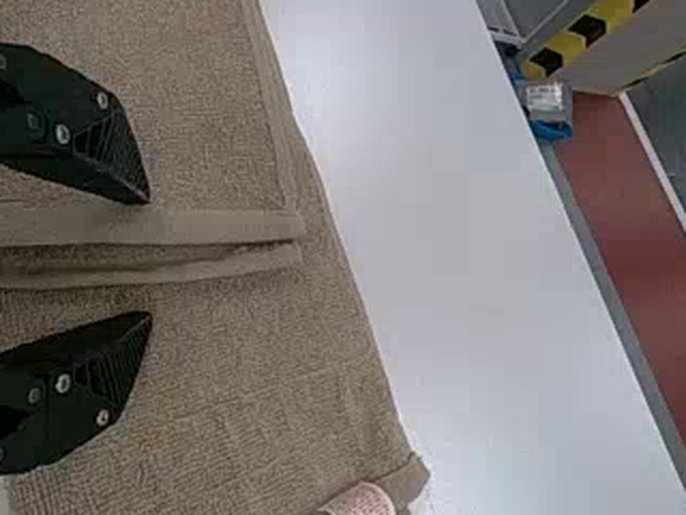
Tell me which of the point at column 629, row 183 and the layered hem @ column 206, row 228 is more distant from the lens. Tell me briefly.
The point at column 629, row 183 is deeper.

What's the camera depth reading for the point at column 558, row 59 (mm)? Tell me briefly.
Close to 2063 mm.

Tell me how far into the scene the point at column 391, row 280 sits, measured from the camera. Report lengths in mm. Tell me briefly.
Somewhere near 284 mm.

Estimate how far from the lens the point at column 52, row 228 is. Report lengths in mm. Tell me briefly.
Around 172 mm.

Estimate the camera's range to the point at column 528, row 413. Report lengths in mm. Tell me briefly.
That's 300 mm.

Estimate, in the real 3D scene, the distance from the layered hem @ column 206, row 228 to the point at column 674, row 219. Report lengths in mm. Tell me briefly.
The distance is about 2878 mm.

